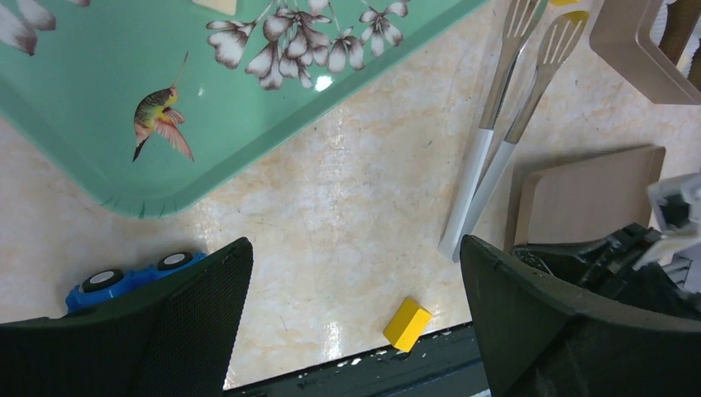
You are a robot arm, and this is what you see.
### Lateral offset, tool tip to the tray at (103, 93)?
a: right 16.7cm
b: left 16.7cm
b

### Which side would I find the yellow block at (402, 332) on relative to my fingers, left or right?
a: right
b: left
a

### What's the remaining forward stroke to the tray at (103, 93)?
a: 22.0cm
b: 12.1cm
b

### How far must I push the gripper forward so the fingertips line up with the yellow block at (402, 332)?
a: 5.5cm
b: 2.7cm
a

